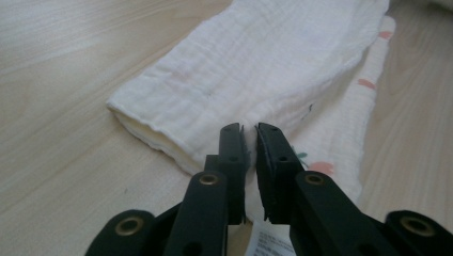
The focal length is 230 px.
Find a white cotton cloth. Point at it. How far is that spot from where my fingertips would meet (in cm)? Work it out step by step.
Where the fingertips would meet: pixel (247, 141), depth: about 11.2 cm
White cotton cloth: pixel (262, 65), depth: about 17.5 cm
Forward = object depth - fingertip depth = 17.5 - 11.2 = 6.3 cm
Right of the fingertips: about 1.7 cm
Down from the fingertips: about -5.4 cm
Distance = sqrt(forward^2 + right^2 + down^2) = sqrt(6.3^2 + 1.7^2 + (-5.4)^2) = 8.5 cm
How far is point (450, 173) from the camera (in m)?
0.16
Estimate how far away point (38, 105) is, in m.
0.13
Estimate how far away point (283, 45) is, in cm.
19.3
